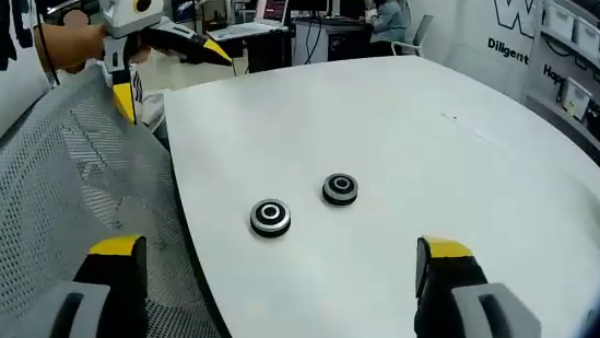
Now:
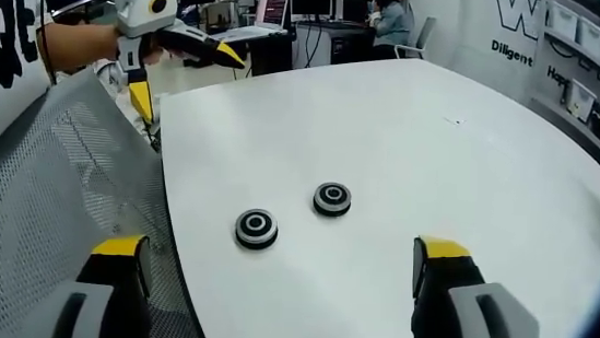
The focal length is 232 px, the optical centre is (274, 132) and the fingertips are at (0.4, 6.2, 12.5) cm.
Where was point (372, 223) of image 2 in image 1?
[377, 214]
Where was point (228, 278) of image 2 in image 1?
[245, 266]
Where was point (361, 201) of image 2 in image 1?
[366, 192]
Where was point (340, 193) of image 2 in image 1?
[348, 183]
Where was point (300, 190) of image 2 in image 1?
[307, 181]
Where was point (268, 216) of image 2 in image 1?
[281, 205]
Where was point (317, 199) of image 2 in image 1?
[326, 189]
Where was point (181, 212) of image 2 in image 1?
[194, 204]
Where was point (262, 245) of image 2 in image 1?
[276, 233]
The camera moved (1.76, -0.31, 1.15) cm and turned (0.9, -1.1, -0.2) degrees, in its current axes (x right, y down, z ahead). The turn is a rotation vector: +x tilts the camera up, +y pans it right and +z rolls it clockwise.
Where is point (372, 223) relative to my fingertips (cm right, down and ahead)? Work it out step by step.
Same point in image 1: (377, 214)
Lens distortion: too large to triangulate
Depth ≈ 22.8 cm
Right of the camera ≈ 10.9 cm
Down from the camera ≈ 10.2 cm
Offset = (right, down, depth) − fingertips = (10.9, 10.2, 22.8) − (0.4, 6.2, 12.5) = (10.5, 4.0, 10.3) cm
If I closed now, would that point be between the fingertips? no
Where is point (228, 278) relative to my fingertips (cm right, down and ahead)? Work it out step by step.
Same point in image 1: (245, 266)
Lens distortion: too large to triangulate
Depth ≈ 18.1 cm
Right of the camera ≈ -4.2 cm
Down from the camera ≈ 13.5 cm
Offset = (right, down, depth) − fingertips = (-4.2, 13.5, 18.1) − (0.4, 6.2, 12.5) = (-4.6, 7.3, 5.6) cm
If I closed now, would that point be between the fingertips? no
